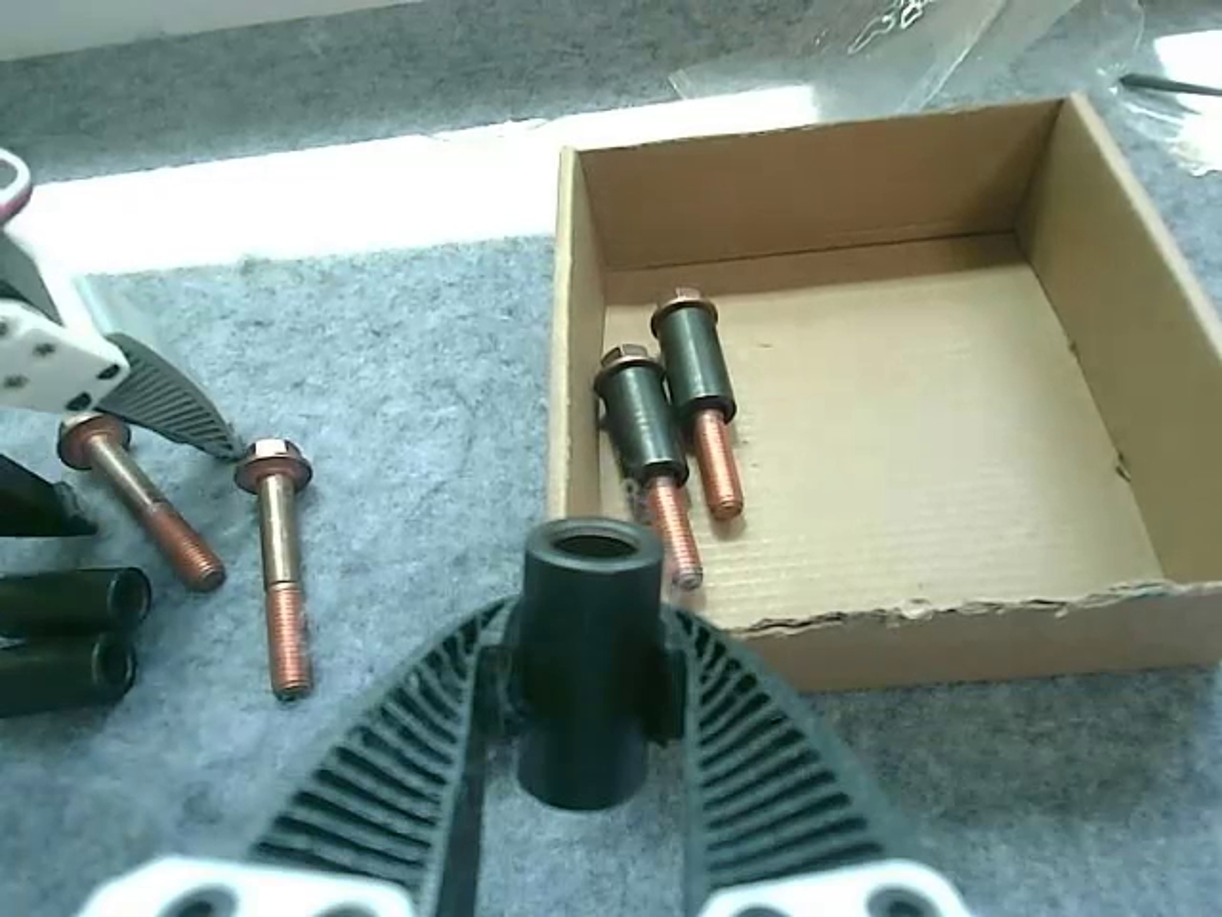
The upright black sleeve — how wide is it in reality (centimeters)? Format: JSON
Answer: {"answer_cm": 2.5}
How long is the upright black sleeve in actual size (centimeters)? Format: JSON
Answer: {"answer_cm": 4.1}
